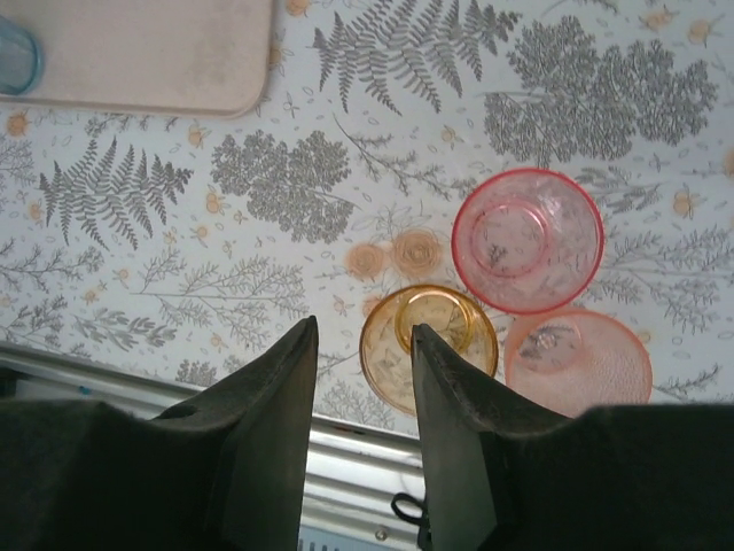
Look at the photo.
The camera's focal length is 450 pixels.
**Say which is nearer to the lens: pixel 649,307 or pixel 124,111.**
pixel 649,307

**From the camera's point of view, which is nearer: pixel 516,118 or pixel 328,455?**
pixel 516,118

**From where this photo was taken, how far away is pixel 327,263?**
372 mm

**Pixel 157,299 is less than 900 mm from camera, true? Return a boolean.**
true

